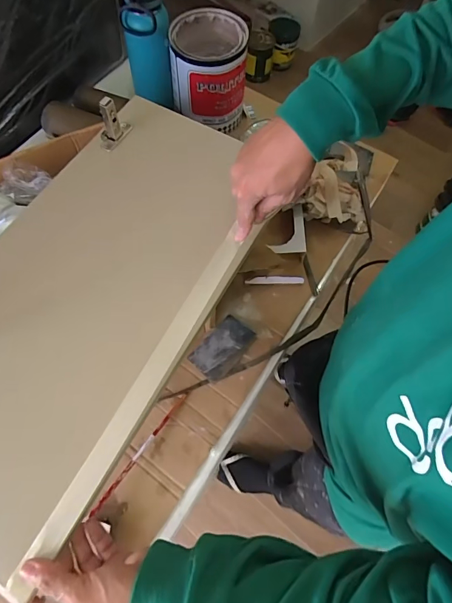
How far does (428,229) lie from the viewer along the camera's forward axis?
15.76 inches

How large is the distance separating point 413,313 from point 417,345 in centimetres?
3.5

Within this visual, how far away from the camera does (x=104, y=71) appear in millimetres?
885

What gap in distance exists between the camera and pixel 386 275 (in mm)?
488

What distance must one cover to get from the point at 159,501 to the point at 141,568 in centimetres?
24.3

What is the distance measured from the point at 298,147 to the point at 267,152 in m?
0.034

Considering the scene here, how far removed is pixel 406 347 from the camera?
14.03 inches

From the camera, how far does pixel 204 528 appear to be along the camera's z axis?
1.246 m

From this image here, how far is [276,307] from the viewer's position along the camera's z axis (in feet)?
2.385

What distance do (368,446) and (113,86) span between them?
2.924ft

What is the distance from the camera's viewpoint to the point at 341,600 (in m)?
0.350

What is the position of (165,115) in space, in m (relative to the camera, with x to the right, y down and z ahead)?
(-0.098, -0.305, 0.585)

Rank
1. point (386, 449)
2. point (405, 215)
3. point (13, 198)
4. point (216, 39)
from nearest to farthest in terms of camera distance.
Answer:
point (386, 449), point (13, 198), point (216, 39), point (405, 215)

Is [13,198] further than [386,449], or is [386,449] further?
[13,198]

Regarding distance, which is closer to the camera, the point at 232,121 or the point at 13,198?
the point at 13,198

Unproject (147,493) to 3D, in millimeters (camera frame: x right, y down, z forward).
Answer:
(-121, 291, 617)

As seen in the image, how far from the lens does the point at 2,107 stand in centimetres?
76.5

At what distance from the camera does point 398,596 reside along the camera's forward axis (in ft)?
1.141

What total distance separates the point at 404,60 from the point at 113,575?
0.540m

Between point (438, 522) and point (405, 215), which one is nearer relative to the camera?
point (438, 522)

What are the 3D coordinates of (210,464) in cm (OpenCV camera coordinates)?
(-2.5, 25.5, 63.4)

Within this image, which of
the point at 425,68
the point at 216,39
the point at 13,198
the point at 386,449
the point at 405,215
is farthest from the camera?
the point at 405,215

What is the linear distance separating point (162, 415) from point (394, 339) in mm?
414
